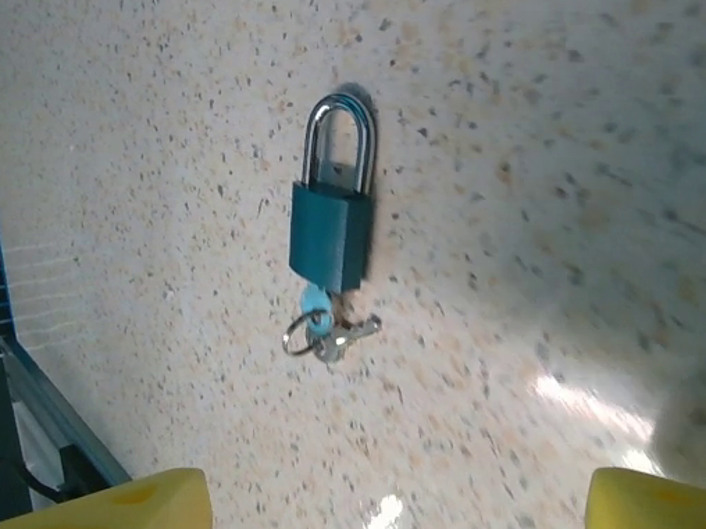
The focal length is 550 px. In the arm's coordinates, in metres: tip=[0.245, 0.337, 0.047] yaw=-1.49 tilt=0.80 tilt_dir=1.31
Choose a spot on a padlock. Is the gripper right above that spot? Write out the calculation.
Padlock: at (330, 232)
Where the gripper would land: (517, 424)
Error right in the picture ≈ -0.048 m
Error up in the picture ≈ 0.040 m
Picture right, in the arm's axes = (cos(yaw), sin(yaw)) = (cos(-1.49), sin(-1.49)) = (0.081, -0.997)
Picture up, in the arm's axes = (-sin(yaw), cos(yaw)) = (0.997, 0.081)
Move = error right · picture right + error up · picture up = -0.048 · (0.081, -0.997) + 0.040 · (0.997, 0.081) = (0.036, 0.051) m
Goal = tip + move = (0.245, 0.337) + (0.036, 0.051) = (0.281, 0.388) m
Length of the move = √(0.036² + 0.051²) = 0.062 m
Lined up (within 0.02 m)? 0.062 ≥ 0.02, so no
